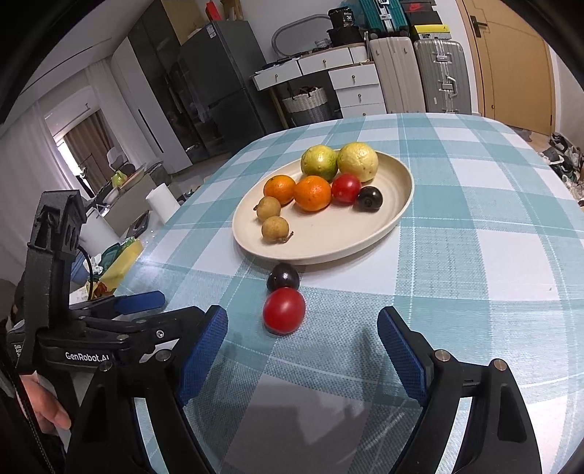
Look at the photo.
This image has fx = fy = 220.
**Question:** I'd like to know the width of the red tomato located at (284, 308). [metres] Leave out the unit.
**Answer:** 0.027

**Question:** If you stretched a string from the red tomato located at (284, 308) straight to the paper roll located at (161, 199), how long would it be (metres)? Leave out the unit.
**Answer:** 0.575

**Question:** the depth at the plate located at (329, 234) (metres)? Leave out the unit.
**Answer:** 0.208

